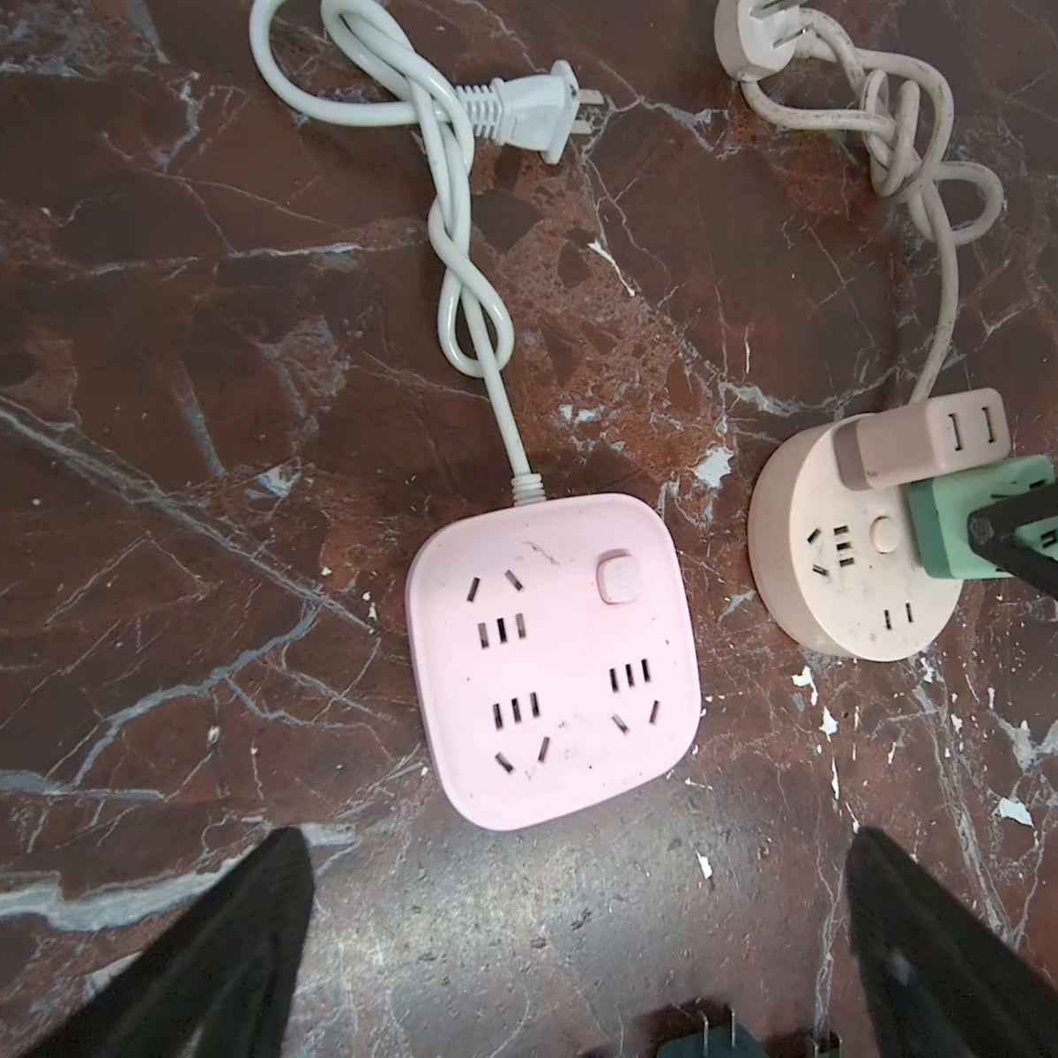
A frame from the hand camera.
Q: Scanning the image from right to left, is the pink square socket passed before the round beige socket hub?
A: no
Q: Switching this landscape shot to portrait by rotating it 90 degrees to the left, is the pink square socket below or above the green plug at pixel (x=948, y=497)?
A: below
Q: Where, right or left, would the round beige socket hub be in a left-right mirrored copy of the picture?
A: left
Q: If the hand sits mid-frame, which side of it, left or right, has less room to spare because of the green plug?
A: right
